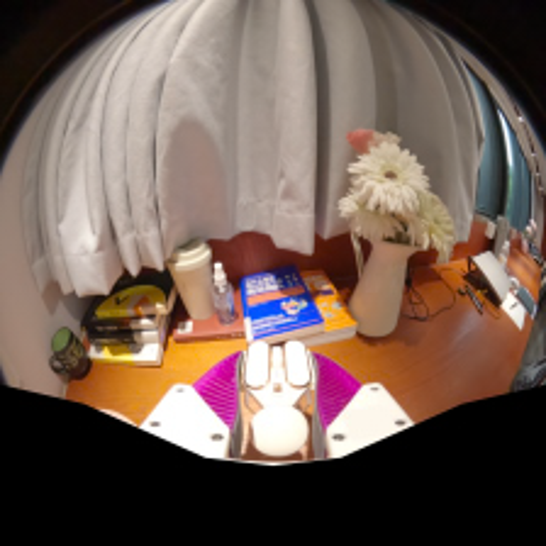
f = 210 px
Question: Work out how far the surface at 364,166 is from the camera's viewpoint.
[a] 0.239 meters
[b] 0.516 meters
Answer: [a] 0.239 meters

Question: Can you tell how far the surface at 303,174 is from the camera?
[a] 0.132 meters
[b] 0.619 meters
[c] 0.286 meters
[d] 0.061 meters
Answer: [c] 0.286 meters

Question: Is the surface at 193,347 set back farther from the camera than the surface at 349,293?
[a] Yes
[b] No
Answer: [b] No

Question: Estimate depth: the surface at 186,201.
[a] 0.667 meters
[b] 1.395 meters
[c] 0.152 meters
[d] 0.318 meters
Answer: [d] 0.318 meters

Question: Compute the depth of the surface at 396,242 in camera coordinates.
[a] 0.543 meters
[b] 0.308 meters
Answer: [b] 0.308 meters

